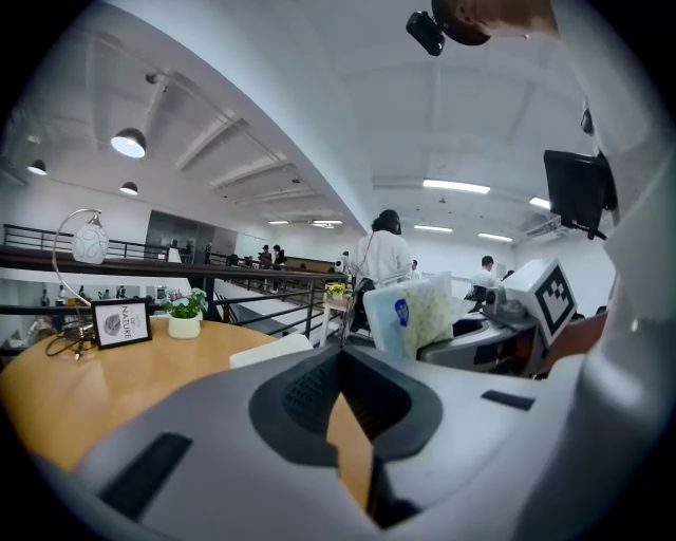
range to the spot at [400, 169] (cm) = 318
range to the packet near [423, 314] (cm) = 13
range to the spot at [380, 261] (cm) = 121
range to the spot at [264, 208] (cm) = 599
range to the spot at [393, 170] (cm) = 327
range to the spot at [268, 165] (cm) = 350
